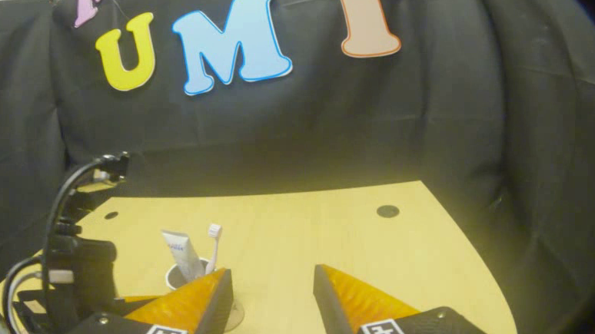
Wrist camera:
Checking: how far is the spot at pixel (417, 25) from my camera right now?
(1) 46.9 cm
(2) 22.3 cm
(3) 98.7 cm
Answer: 1
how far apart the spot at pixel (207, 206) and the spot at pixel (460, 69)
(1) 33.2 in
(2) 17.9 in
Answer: 1
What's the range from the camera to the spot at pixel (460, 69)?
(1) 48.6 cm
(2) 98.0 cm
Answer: 1
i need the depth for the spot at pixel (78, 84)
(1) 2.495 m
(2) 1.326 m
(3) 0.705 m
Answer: 3
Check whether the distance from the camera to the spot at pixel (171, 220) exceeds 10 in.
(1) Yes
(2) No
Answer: 1
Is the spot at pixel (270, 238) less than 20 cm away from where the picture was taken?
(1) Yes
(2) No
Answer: 2
